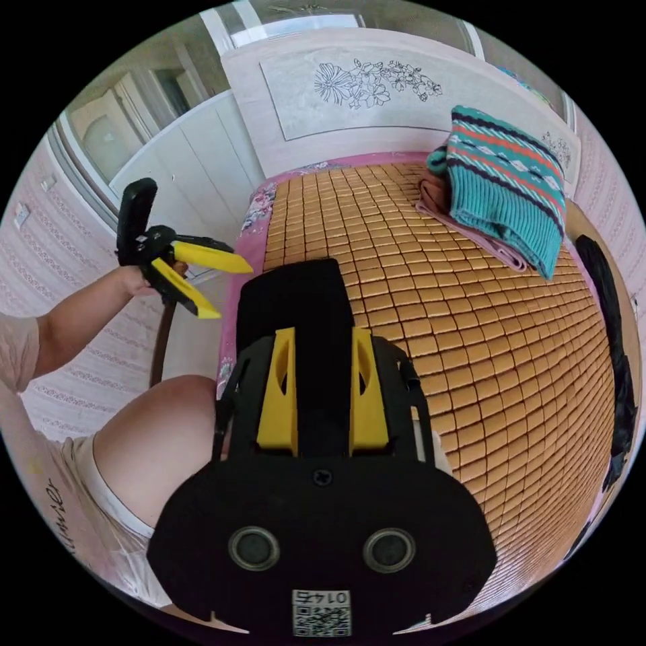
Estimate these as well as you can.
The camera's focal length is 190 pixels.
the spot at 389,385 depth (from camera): 7.7 cm.
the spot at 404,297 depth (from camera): 21.5 cm.
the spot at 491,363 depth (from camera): 16.2 cm.
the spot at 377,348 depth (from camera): 9.5 cm.
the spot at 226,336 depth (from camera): 23.6 cm.
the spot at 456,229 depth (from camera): 24.0 cm.
